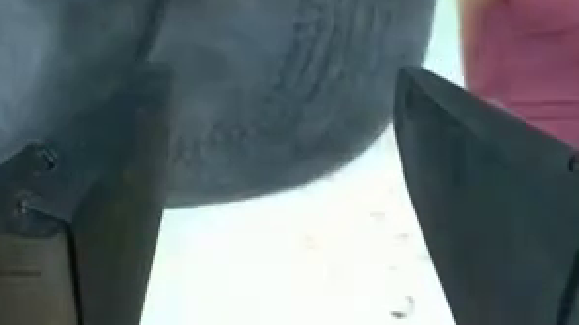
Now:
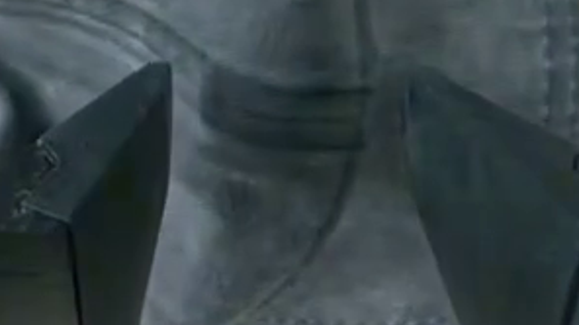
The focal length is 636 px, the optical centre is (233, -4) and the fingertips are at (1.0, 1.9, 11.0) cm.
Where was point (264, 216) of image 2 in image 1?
[93, 25]
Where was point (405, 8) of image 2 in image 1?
out of view
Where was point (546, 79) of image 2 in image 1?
out of view
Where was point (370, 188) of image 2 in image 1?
[180, 14]
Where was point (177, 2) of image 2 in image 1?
out of view
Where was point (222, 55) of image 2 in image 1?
out of view
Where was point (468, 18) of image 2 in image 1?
out of view
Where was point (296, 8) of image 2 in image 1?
out of view
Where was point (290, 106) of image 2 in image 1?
out of view
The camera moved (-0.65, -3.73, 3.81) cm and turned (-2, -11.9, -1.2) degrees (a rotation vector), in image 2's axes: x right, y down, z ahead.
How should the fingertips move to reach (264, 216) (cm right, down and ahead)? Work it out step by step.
Same point in image 1: (93, 25)
Lens distortion: small
Without the rotation = (93, 25) rotated by (2, 11.9, 1.2) degrees = (227, 1)
Disparity in y = 1 - 216 = -215 px
Pixels from centre = 1 - (-4) = 5 px
Depth = (focal length * move down - pixels from centre * move ahead) / disparity = (636 * (-3.73) - 5 * 3.81) / (-215) = (-2372.28 - 19.05) / (-215) = -2391.33 / (-215) = 11.1 cm
Right of the camera = (x - centre x) * depth / focal length = (264 - 233) * 11.1 / 636 = 0.5 cm
Down from the camera = (y - centre y) * depth / focal length = (216 - (-4)) * 11.1 / 636 = 3.8 cm
Offset = (right, down, depth) - fingertips = (0.5, 3.8, 11.1) - (1.0, 1.9, 11.0) = (-0.5, 1.9, 0.1) cm
Would closing now pinch that exact spot? no
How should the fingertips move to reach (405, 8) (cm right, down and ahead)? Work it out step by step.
Same point in image 1: out of view, so can't triangulate
Estimated depth: about 11.8 cm
Right of the camera = (x - centre x) * depth / focal length = (405 - 233) * 11.8 / 636 = 3.2 cm
Down from the camera = (y - centre y) * depth / focal length = (8 - (-4)) * 11.8 / 636 = 0.2 cm
Offset = (right, down, depth) - fingertips = (3.2, 0.2, 11.8) - (1.0, 1.9, 11.0) = (2.2, -1.7, 0.8) cm
Would closing now pinch that exact spot? maybe
